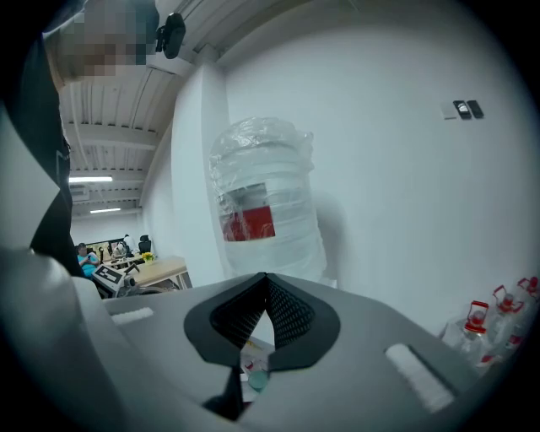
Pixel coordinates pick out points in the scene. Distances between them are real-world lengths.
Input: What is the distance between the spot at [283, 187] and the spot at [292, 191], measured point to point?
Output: About 1.9 cm.
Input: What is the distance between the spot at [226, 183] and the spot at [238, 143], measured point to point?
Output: About 8.3 cm.
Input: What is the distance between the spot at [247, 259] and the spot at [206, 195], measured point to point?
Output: About 47.0 cm.
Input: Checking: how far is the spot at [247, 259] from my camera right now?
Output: About 24.1 cm.
